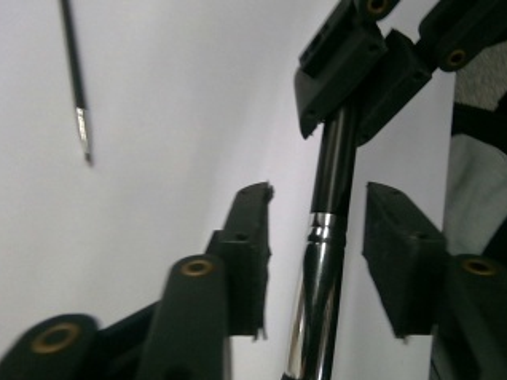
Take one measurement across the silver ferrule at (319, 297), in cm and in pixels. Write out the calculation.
Physical size ~ 1.2 cm
Opposite edges: (298, 295), (338, 300)
Size in pixels = sqrt((338 - 298)**2 + (300 - 295)**2) = 40 px
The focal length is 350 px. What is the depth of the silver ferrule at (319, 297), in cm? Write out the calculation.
Distance from the camera = focal length * physical size / size in pixels = 350 * 1.2 / 40 = 10.5 cm
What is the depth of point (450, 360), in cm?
6.5
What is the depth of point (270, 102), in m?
0.23
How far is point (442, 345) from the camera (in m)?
0.07
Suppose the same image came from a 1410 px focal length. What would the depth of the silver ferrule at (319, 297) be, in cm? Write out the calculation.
Distance from the camera = focal length * physical size / size in pixels = 1410 * 1.2 / 40 = 42.3 cm
